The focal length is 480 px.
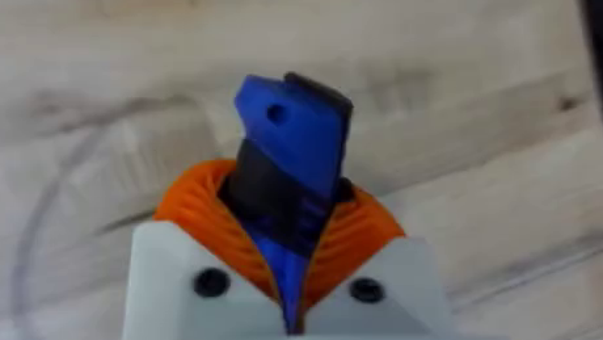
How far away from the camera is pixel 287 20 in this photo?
0.30 meters

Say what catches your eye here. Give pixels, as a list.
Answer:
- screwdriver (295, 133)

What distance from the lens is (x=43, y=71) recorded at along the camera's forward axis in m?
0.27

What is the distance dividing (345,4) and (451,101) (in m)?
0.10

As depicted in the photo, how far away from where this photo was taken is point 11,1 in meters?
0.26

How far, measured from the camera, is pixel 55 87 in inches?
10.62

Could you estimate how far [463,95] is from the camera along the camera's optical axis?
34.2 cm

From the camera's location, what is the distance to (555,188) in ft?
1.20

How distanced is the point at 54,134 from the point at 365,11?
0.21 metres

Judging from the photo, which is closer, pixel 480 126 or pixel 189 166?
pixel 189 166

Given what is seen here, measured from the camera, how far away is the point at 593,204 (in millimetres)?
376

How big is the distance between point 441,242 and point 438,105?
3.76 inches

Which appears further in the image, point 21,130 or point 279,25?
point 279,25

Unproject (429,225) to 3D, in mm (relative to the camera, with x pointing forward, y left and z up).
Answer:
(338, -89, -38)

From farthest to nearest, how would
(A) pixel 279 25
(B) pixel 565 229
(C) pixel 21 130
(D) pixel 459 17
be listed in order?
1. (B) pixel 565 229
2. (D) pixel 459 17
3. (A) pixel 279 25
4. (C) pixel 21 130

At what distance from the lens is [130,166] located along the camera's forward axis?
0.28 meters

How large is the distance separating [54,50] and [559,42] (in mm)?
348

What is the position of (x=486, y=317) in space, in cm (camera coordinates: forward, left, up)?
(35.2, -13.3, -10.6)
